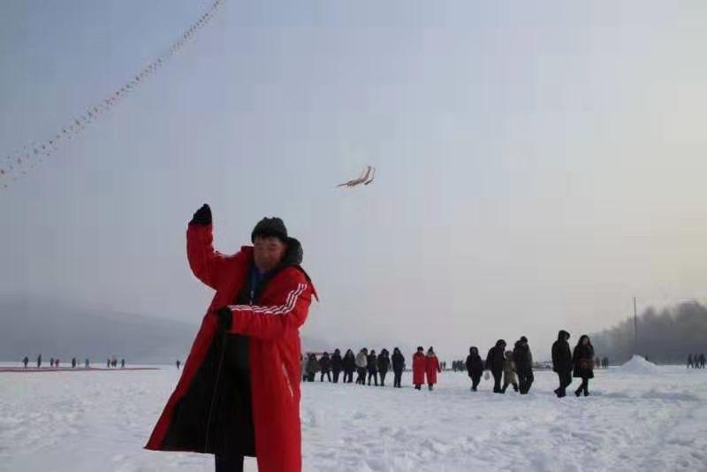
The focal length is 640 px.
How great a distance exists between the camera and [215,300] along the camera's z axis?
377 centimetres

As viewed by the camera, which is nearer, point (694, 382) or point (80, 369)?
point (694, 382)

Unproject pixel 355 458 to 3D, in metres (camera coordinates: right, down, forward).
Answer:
(0.02, 2.32, 6.66)

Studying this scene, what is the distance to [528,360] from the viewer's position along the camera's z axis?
19.0 meters

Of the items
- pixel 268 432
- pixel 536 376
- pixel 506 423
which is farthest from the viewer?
pixel 536 376

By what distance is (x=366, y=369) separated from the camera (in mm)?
27453

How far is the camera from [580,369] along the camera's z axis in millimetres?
17359

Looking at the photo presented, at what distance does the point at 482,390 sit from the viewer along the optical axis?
850 inches

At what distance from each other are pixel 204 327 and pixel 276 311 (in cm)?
49

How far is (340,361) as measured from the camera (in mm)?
29203

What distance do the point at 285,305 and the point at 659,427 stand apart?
8399 millimetres

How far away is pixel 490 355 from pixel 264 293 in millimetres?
17603

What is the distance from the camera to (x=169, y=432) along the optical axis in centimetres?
354

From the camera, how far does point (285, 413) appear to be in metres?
3.48

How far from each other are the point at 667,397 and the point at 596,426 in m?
7.58

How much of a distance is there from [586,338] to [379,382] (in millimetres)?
16969

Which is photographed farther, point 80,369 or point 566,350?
point 80,369

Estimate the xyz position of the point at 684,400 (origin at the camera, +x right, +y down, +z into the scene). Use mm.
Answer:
(7723, 3846, 14867)

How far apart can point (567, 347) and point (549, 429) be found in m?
8.57

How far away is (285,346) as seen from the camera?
141 inches

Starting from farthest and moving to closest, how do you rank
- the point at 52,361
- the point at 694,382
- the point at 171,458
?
the point at 52,361
the point at 694,382
the point at 171,458

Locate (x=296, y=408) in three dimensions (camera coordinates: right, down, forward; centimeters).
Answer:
(-32, 97, 357)
